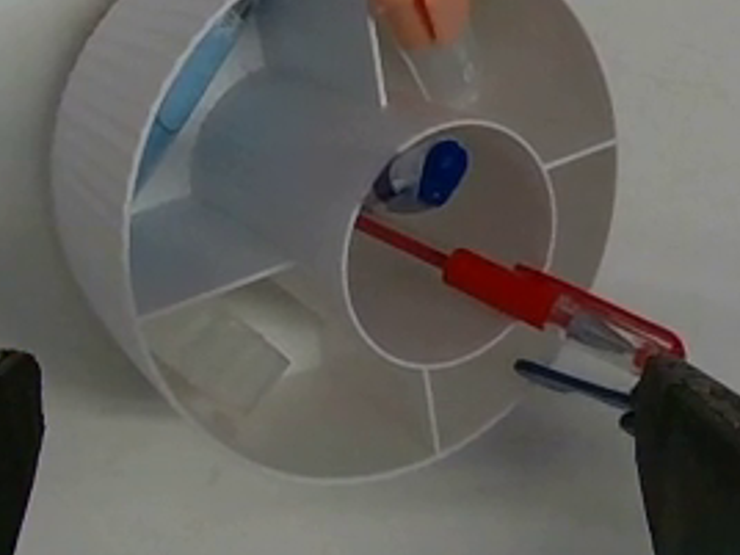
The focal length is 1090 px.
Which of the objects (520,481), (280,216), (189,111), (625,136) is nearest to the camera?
(280,216)

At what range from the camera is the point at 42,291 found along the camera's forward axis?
1.109ft

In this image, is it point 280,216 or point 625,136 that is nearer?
point 280,216

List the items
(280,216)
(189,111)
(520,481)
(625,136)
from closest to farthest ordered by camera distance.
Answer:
(280,216) → (189,111) → (625,136) → (520,481)

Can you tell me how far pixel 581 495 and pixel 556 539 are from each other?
0.91 inches

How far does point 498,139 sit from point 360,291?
5.4 centimetres

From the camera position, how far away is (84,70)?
11.60 inches

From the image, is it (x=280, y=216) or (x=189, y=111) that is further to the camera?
(x=189, y=111)

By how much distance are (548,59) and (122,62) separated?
121 mm

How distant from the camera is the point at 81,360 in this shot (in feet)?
1.16

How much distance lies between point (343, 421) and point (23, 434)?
18.5 centimetres

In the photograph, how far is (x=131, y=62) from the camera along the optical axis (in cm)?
26.6

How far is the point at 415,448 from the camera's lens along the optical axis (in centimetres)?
31.3

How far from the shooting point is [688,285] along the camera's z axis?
488 mm

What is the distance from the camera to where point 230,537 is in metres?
0.40

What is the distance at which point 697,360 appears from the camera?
1.660ft

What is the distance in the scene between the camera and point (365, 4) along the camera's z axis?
0.842 feet

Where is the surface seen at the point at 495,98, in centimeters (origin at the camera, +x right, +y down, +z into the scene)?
(3.9, -5.6, 33.7)

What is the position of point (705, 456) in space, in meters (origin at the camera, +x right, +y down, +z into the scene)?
(0.037, 0.020, 0.118)

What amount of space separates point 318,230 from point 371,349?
31 mm

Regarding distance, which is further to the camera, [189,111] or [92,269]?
[189,111]

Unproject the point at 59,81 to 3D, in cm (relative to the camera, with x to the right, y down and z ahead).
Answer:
(-9.2, -5.8, 32.1)

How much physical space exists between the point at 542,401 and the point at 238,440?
0.21 m
